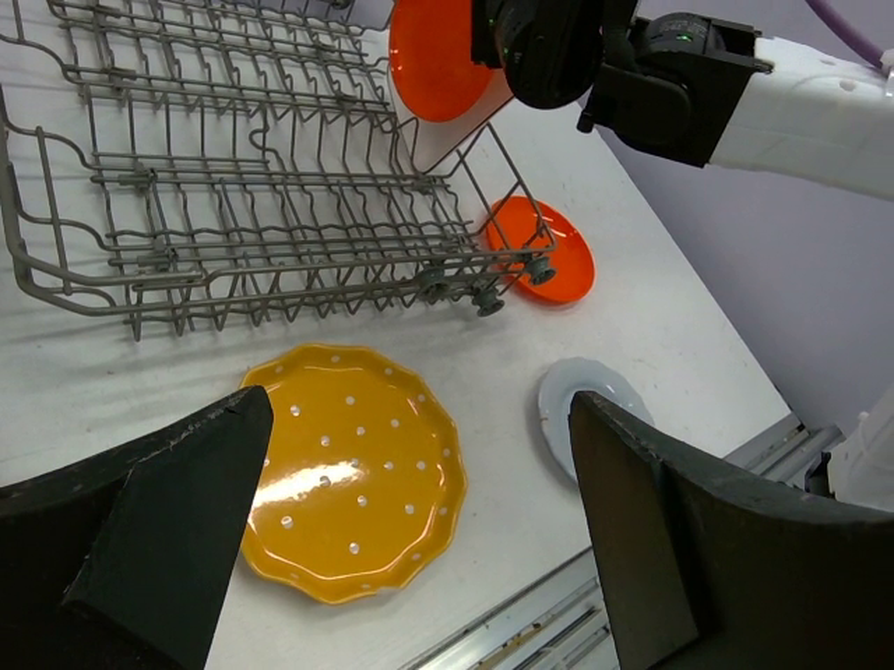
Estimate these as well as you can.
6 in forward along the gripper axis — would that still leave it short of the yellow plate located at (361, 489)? no
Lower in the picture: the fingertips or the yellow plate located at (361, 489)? the yellow plate located at (361, 489)
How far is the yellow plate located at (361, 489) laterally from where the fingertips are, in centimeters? left 5.3 cm
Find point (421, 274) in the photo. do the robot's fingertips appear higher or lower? lower
